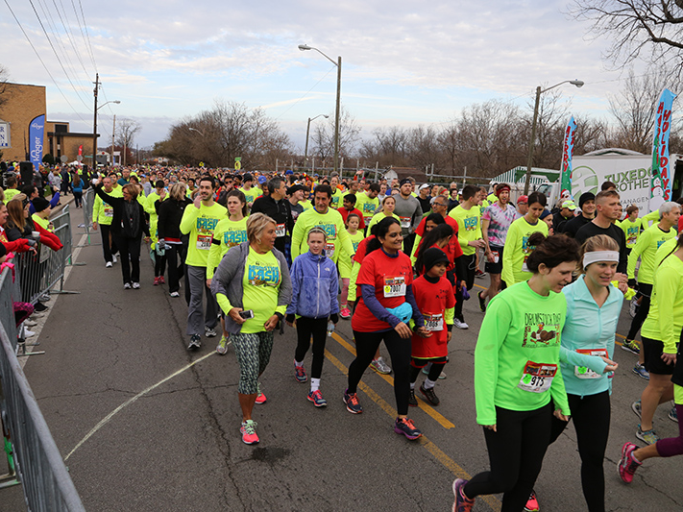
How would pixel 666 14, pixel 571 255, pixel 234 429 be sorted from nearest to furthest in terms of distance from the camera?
pixel 571 255 → pixel 234 429 → pixel 666 14

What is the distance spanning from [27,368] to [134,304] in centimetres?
302

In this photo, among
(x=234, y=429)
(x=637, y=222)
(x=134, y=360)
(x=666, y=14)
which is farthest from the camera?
(x=666, y=14)

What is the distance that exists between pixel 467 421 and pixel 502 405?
205cm

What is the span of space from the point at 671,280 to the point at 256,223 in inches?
137

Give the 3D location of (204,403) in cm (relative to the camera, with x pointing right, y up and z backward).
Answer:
(-139, -150, -484)

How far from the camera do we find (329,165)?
58230mm

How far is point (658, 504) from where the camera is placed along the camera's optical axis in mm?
3630

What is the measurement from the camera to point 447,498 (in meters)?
3.56

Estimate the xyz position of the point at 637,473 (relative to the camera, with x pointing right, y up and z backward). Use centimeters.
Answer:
(244, -180, -406)

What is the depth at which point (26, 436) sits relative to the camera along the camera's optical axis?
2.68m

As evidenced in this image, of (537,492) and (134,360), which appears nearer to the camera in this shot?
(537,492)

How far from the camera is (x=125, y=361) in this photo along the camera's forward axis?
229 inches

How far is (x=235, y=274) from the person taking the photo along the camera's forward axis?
13.6 feet

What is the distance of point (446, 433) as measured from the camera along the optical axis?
448cm

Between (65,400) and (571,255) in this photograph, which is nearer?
(571,255)

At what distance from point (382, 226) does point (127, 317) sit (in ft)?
17.0

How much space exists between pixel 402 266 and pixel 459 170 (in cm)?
5172

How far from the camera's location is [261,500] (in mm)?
3436

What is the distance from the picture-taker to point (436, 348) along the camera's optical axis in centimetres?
473

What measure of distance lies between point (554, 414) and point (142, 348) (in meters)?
5.16

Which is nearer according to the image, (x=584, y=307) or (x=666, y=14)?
(x=584, y=307)

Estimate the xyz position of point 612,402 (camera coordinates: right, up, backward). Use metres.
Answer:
(2.95, -1.59, -5.35)
